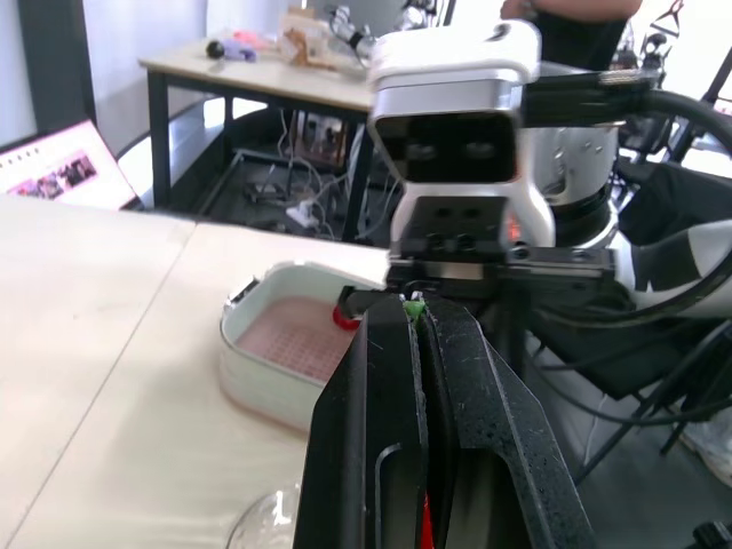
Q1. does the surface at (714, 451) exceed 69 cm in distance from the camera
A1. Yep.

Q2. Checking: how far is the surface at (78, 423) from my camera right now? I need it in centimeters. No need to be exact.
A2. 34 cm.

Q3. Looking at this photo, what's the depth of the surface at (454, 363)? I need it in centimeters. No need to be exact.
A3. 7 cm.

Q4. Verify: the surface at (479, 236) has smaller depth from the camera than the surface at (97, 448).
A4. Yep.

Q5. Give me the range from the camera to the surface at (78, 454). I need it in centimeters. No need to be exact.
A5. 32 cm.

Q6. Estimate depth: the surface at (597, 122). I need it in centimeters. No need to be exact.
A6. 13 cm.

